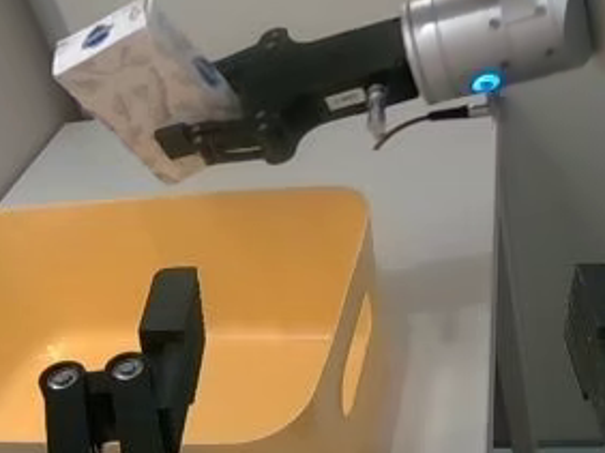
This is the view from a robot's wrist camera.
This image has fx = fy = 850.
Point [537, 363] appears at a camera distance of 1015 millimetres.
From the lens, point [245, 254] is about 515 millimetres away.
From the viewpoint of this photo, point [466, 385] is 498 millimetres away.
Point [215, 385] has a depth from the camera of 532 millimetres.
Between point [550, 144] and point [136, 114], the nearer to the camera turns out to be point [136, 114].
